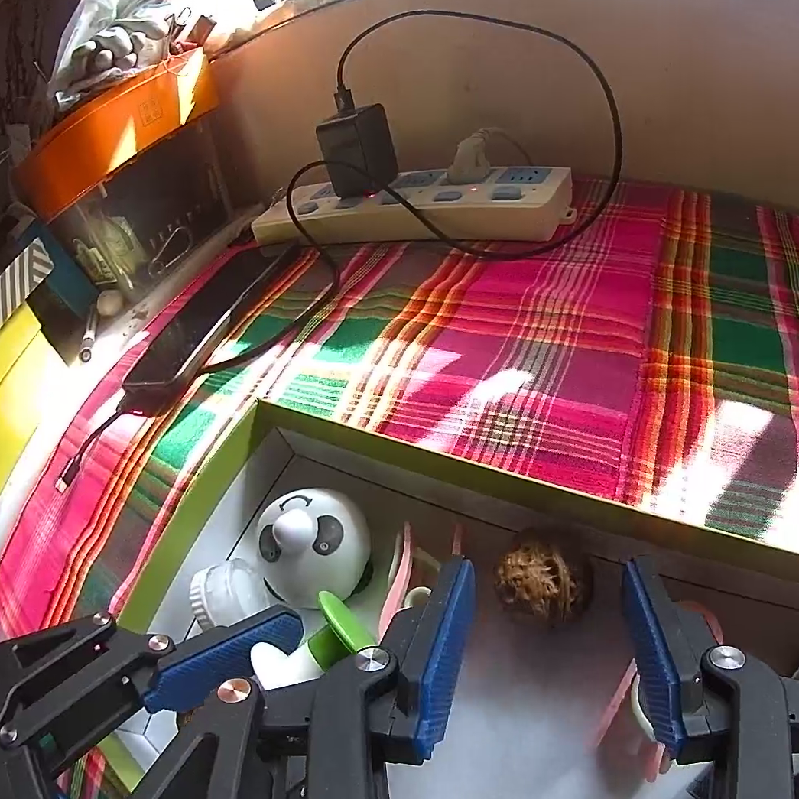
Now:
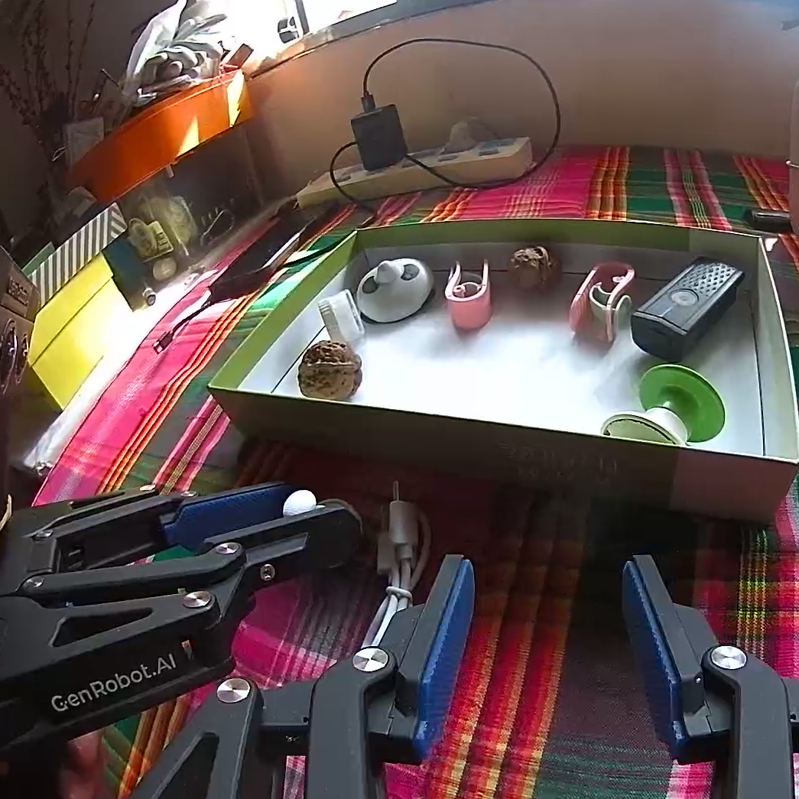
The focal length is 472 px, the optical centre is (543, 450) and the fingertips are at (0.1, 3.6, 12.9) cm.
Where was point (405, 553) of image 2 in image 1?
out of view
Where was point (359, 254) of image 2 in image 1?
[270, 435]
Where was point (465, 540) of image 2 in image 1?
out of view
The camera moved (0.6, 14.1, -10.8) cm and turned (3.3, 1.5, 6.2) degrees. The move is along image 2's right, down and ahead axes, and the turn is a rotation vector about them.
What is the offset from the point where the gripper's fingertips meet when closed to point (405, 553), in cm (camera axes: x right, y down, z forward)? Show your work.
In image 1: out of view, so can't triangulate
Estimated depth ~ 14.3 cm
Right of the camera ~ -4.4 cm
Down from the camera ~ 3.3 cm
Offset = (right, down, depth) - fingertips = (-4.4, 3.3, 14.3) - (0.1, 3.6, 12.9) = (-4.5, -0.3, 1.4) cm
Between the fingers? maybe
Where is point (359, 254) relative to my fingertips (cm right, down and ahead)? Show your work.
In image 1: (270, 435)
Lens distortion: too large to triangulate
Estimated depth ~ 26.7 cm
Right of the camera ~ -11.8 cm
Down from the camera ~ -12.6 cm
Offset = (right, down, depth) - fingertips = (-11.8, -12.6, 26.7) - (0.1, 3.6, 12.9) = (-11.9, -16.2, 13.8) cm
Between the fingers? no
